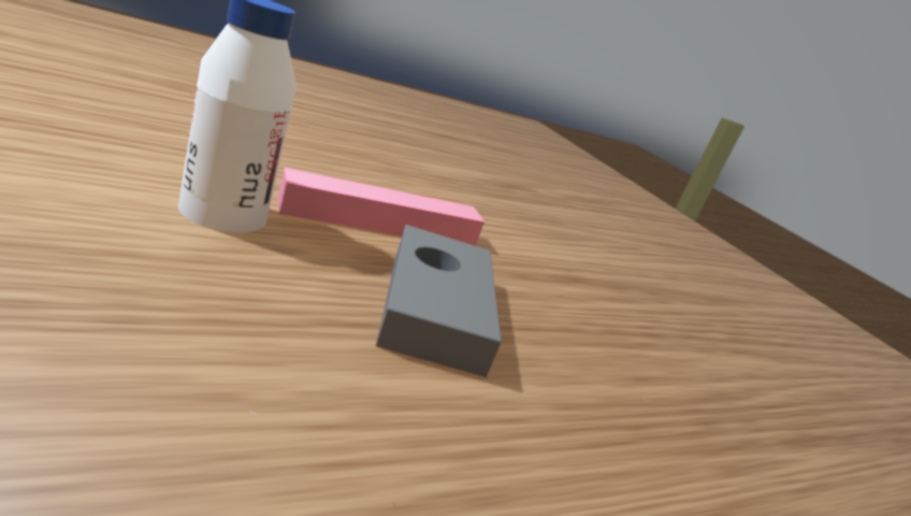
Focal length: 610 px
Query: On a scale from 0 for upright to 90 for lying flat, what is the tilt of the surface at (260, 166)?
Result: 0 deg
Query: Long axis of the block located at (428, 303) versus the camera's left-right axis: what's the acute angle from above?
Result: 90 deg
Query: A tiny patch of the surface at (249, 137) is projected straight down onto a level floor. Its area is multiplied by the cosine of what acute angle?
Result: 90 deg
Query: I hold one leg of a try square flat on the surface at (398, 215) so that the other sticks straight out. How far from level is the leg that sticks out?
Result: 0 deg
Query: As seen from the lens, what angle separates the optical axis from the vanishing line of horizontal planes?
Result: 23 deg
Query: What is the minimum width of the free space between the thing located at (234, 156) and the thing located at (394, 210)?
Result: 1.0 centimeters
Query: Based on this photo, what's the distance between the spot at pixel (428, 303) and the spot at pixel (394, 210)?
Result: 11.7 centimeters
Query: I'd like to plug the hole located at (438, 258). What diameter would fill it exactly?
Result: 2.6 centimeters
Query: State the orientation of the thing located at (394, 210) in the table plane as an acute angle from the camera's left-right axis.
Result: 18 deg
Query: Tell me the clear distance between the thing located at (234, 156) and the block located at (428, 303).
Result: 7.5 centimeters
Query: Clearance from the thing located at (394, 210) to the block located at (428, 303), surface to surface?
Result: 2.9 centimeters
